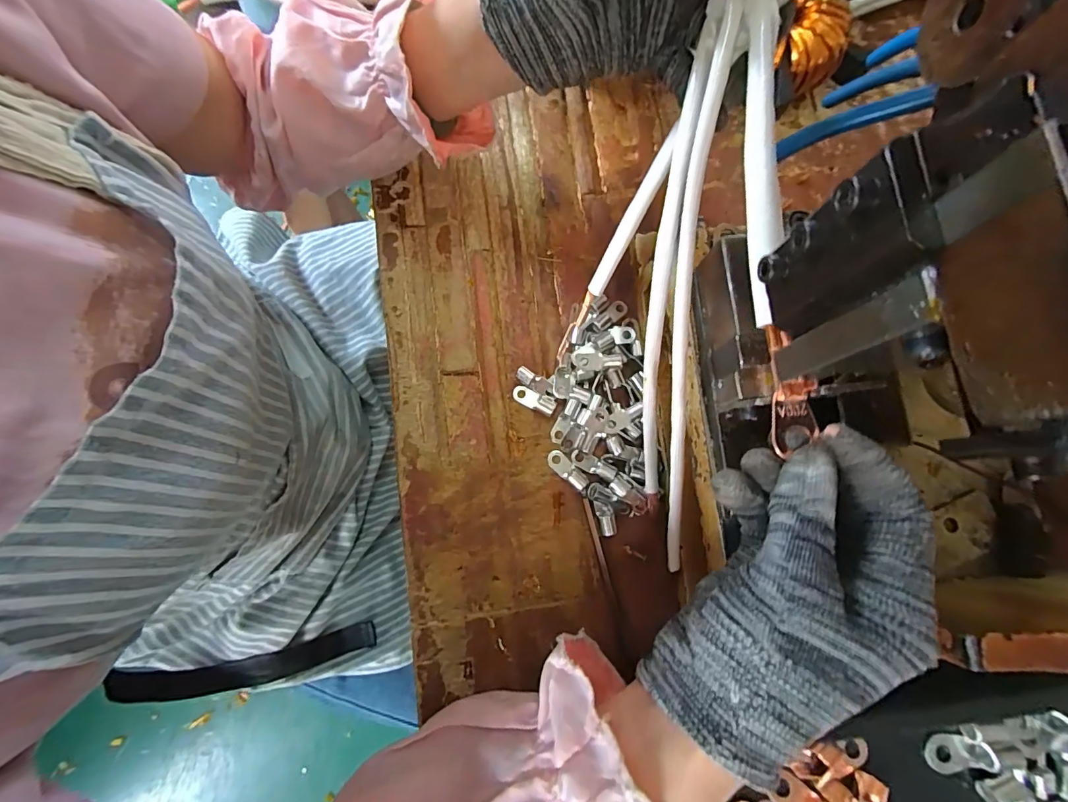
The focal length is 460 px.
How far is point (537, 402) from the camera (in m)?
0.315
